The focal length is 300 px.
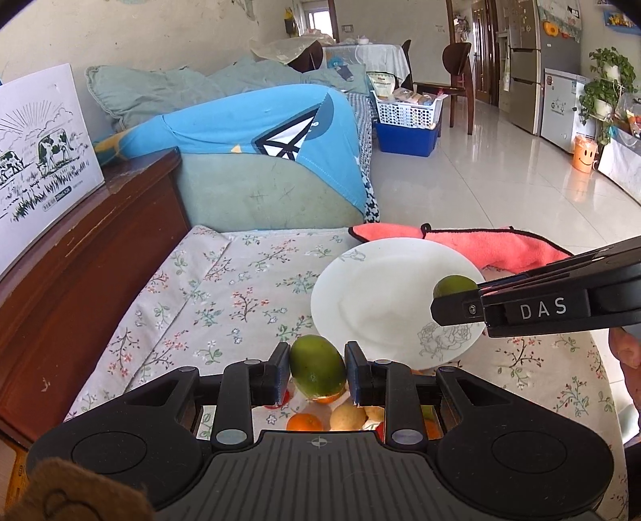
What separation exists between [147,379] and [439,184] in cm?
144.1

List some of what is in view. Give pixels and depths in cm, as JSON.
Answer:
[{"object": "green fruit", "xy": [317, 366], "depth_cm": 13.2}]

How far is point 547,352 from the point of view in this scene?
24.9 cm

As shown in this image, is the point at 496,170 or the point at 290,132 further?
the point at 496,170

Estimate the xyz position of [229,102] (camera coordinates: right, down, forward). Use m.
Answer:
(-0.142, -0.249, 0.410)

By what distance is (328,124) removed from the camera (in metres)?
0.408

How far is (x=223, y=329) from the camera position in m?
0.337

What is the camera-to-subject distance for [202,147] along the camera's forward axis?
44.2 cm

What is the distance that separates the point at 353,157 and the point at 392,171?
1.217 metres

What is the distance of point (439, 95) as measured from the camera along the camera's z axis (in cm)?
145.6

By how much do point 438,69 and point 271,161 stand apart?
4.291m

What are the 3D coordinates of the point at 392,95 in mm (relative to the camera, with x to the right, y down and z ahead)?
(417, -971, 1536)

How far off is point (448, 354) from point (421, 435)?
22.4 cm

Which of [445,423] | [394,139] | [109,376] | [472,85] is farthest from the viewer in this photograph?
[472,85]

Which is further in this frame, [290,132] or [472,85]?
[472,85]

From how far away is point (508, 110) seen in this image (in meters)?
2.815

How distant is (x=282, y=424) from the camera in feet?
0.774

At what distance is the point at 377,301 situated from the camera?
0.339 m
